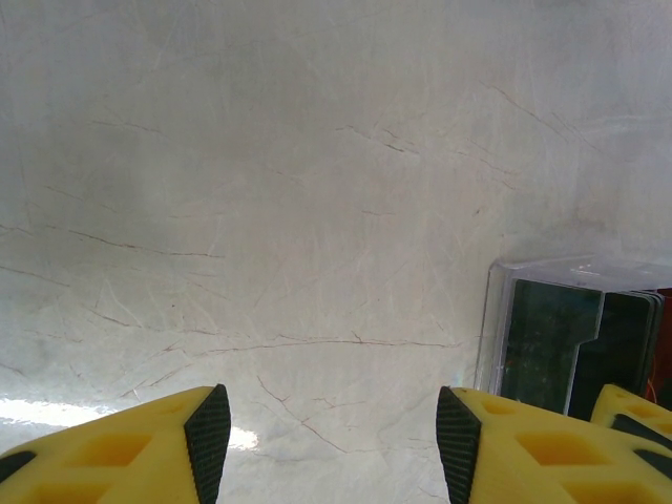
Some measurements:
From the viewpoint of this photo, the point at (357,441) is 18.2 cm away.
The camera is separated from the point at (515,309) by 21.4 cm.
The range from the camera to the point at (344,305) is 16.5 cm.
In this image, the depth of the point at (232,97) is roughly 12.9 cm.
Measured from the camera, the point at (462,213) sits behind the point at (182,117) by 6.5 cm.
